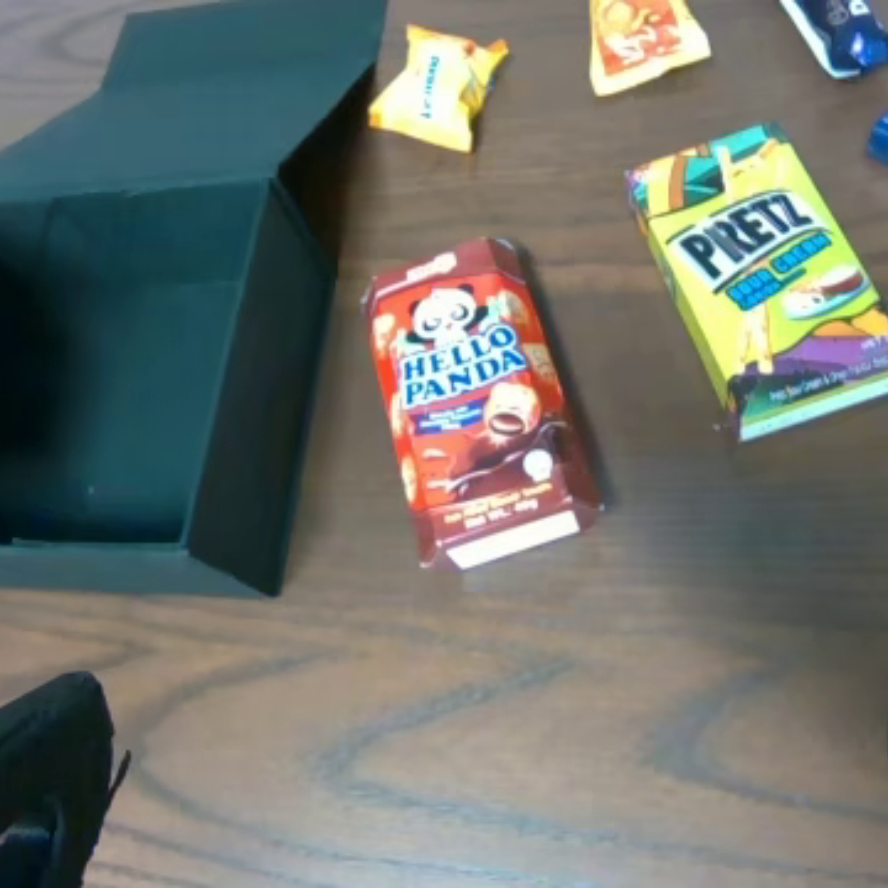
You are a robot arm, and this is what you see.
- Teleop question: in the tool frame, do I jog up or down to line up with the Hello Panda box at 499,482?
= down
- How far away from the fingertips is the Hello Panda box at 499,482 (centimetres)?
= 23.1
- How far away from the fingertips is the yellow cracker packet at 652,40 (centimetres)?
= 44.2
